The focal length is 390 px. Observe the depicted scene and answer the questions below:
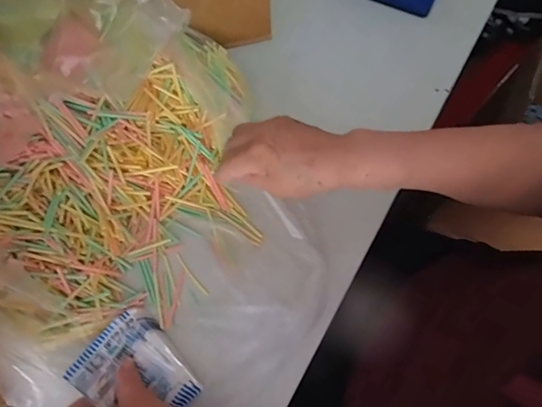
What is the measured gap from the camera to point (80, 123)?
1.409 ft

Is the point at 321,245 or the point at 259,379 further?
the point at 321,245

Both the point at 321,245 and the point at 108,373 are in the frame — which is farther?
the point at 321,245

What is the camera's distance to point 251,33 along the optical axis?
0.52 meters

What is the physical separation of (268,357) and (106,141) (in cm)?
29.1

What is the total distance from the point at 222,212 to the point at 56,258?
184 mm

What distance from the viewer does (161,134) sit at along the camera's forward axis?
0.48 metres

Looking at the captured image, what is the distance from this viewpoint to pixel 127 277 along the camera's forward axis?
434mm

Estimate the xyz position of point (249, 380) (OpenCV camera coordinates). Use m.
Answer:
(-0.023, 0.180, 0.390)

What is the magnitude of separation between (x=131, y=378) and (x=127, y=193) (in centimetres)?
19.8

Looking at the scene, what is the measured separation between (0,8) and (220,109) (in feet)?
0.77

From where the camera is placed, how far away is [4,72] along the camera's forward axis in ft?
1.30

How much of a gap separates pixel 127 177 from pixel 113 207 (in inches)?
1.52

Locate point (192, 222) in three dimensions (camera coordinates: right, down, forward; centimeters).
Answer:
(-9.3, 2.4, 46.1)

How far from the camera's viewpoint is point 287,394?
383 mm

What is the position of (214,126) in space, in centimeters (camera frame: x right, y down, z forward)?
(-6.7, -8.9, 46.5)

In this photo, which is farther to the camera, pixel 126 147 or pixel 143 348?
pixel 126 147

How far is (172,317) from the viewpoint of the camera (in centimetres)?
41.8

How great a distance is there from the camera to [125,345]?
0.39m

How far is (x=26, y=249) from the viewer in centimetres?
39.7

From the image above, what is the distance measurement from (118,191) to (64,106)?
10.5cm
